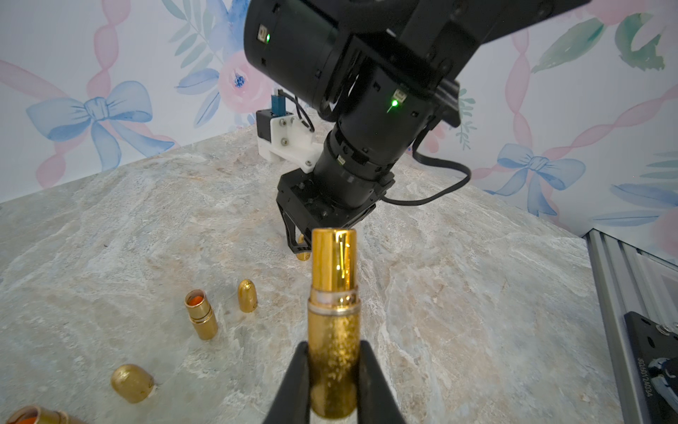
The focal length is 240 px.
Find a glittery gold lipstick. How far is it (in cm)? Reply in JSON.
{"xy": [333, 301], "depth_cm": 7.4}
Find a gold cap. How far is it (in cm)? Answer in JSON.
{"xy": [248, 302], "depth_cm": 25.3}
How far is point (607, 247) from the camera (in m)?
0.445
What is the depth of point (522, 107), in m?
0.462
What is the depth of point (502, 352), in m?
0.274
